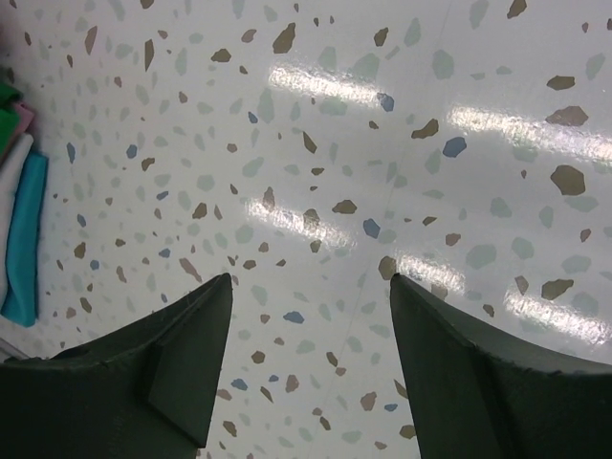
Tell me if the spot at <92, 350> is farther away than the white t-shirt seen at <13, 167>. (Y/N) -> N
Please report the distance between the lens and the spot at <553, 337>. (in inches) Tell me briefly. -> From where the picture was taken, the spot at <553, 337> is about 10 inches away.
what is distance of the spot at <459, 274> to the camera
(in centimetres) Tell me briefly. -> Along the camera's viewing axis, the spot at <459, 274> is 27 centimetres out.
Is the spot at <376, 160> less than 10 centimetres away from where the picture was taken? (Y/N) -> N
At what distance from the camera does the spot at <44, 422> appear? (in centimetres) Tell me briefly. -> The camera is separated from the spot at <44, 422> by 5 centimetres.
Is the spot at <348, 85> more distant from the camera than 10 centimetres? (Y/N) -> Y
